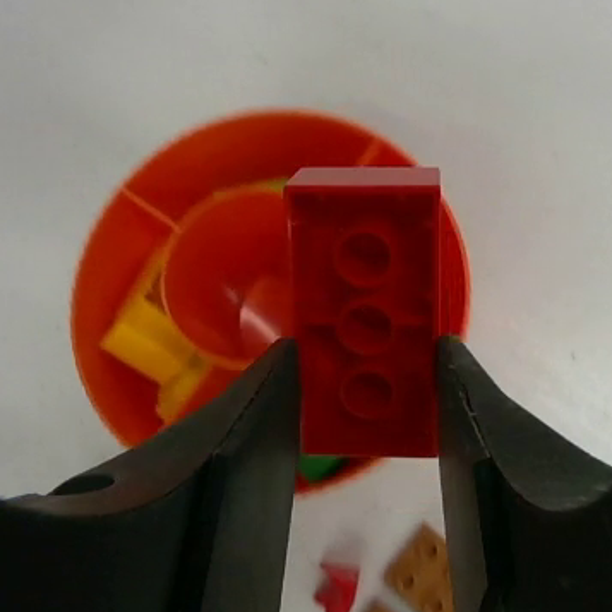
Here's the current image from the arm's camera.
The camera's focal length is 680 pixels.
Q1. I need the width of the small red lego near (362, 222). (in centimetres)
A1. Around 3.0 cm across.

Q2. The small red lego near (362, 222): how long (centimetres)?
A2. Best guess, 6.3 cm.

